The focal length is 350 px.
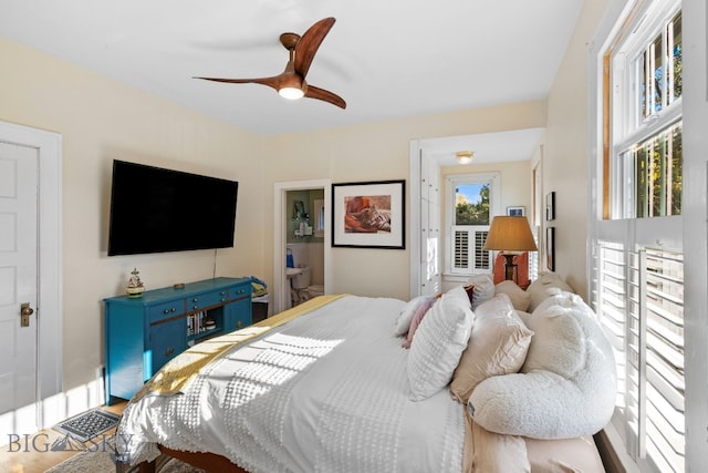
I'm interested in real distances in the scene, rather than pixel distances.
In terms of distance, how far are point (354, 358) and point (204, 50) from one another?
91.1 inches

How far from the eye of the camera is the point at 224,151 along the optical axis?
4.06m

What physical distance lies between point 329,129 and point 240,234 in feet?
5.62

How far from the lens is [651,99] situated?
123cm

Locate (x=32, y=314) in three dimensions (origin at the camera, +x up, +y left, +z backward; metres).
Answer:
(-0.55, 2.27, -2.44)

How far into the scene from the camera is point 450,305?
163 centimetres

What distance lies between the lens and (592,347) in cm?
121

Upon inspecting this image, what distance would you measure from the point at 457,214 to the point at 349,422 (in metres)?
4.80

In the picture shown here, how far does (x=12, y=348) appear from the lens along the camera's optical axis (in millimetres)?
2361

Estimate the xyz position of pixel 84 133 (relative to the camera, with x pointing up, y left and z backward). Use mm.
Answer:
(814, 2132, -2738)

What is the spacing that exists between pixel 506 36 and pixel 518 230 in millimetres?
1406

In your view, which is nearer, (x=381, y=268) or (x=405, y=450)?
(x=405, y=450)

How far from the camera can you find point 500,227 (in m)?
2.82

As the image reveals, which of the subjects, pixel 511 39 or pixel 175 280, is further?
pixel 175 280

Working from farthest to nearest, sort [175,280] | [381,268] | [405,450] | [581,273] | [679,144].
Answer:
[381,268] → [175,280] → [581,273] → [405,450] → [679,144]

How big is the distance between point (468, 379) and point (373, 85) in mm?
2572

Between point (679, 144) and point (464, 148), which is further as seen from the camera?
point (464, 148)

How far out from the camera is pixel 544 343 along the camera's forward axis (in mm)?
1335

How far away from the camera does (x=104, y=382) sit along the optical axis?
9.34 ft

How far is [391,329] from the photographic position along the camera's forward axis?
2.33m

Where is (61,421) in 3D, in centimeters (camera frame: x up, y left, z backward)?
(-137, 218, -257)

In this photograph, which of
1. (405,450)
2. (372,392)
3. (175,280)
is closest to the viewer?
(405,450)

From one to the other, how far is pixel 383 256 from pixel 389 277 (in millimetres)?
258
